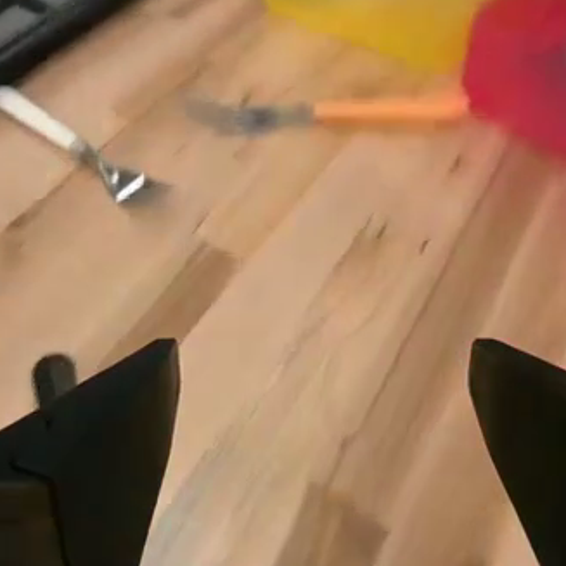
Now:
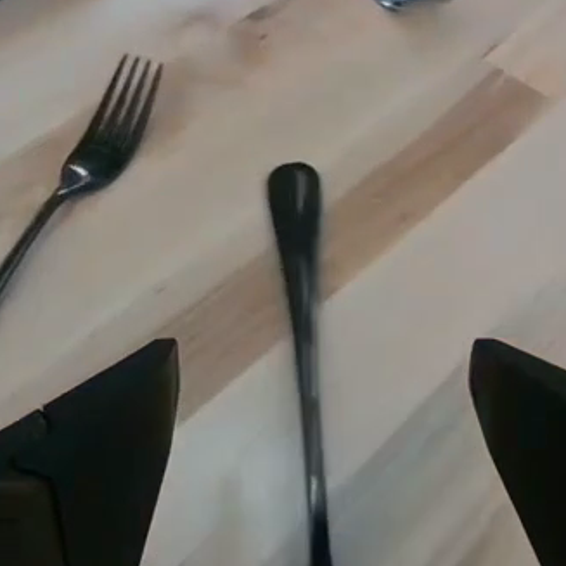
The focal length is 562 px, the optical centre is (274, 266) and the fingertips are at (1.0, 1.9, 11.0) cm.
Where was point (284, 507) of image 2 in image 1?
out of view
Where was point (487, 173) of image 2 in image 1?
[198, 329]
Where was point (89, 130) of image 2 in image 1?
out of view
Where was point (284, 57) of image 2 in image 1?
[40, 259]
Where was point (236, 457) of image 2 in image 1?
out of view
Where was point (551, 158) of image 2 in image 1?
[242, 308]
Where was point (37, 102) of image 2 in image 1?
out of view
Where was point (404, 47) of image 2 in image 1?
[132, 235]
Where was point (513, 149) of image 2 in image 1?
[216, 306]
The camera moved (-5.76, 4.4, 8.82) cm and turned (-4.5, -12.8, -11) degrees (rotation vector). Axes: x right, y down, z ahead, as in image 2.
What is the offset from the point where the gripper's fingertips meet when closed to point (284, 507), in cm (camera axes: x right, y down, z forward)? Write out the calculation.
Same point in image 1: out of view, so can't triangulate
Depth: about 15.2 cm
Right of the camera = (x - centre x) * depth / focal length = (284 - 274) * 15.2 / 562 = 0.3 cm
Down from the camera = (y - centre y) * depth / focal length = (507 - 266) * 15.2 / 562 = 6.5 cm
From the fingertips = (right, down, depth) - fingertips = (0.3, 6.5, 15.2) - (1.0, 1.9, 11.0) = (-0.7, 4.6, 4.2) cm
Is that point where the fingertips would close? no
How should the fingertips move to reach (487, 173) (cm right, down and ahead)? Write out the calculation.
Same point in image 1: (198, 329)
Lens distortion: small
Corrected for the turn = (198, 329) rotated by (4.5, 12.8, 11) degrees = (317, 281)
Parallax in x = 317 - 487 = -170 px
Pixels from centre = 317 - 274 = 43 px
Depth = (focal length * move right - pixels from centre * move ahead) / parallax = (562 * (-5.76) - 43 * 8.82) / (-170) = (-3237.12 - 379.26) / (-170) = -3616.38 / (-170) = 21.3 cm
Right of the camera = (x - centre x) * depth / focal length = (487 - 274) * 21.3 / 562 = 8.1 cm
Down from the camera = (y - centre y) * depth / focal length = (173 - 266) * 21.3 / 562 = -3.5 cm
From the fingertips = (right, down, depth) - fingertips = (8.1, -3.5, 21.3) - (1.0, 1.9, 11.0) = (7.1, -5.4, 10.3) cm
Is that point where the fingertips would close? no
